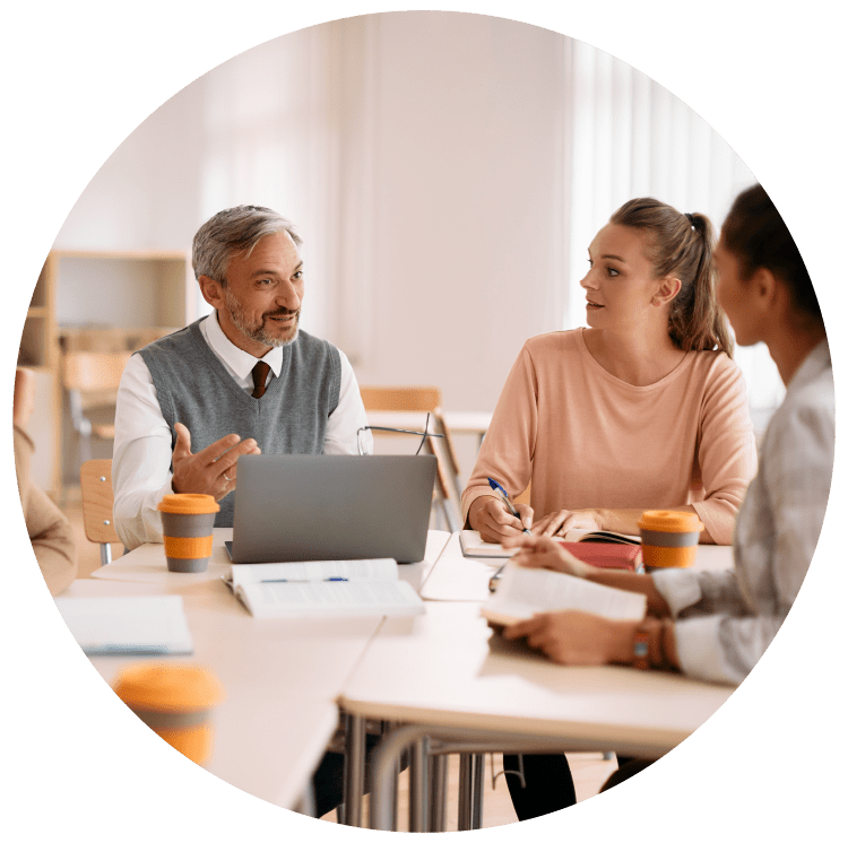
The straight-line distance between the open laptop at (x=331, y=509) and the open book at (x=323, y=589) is 0.15 m.
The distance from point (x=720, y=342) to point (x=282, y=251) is 0.74 m.
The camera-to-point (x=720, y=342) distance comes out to 2.23 m.
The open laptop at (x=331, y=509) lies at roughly 2.23 m from the camera.
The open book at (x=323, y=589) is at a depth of 2.14 m.
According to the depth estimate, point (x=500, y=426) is 2.35 m from the camera.
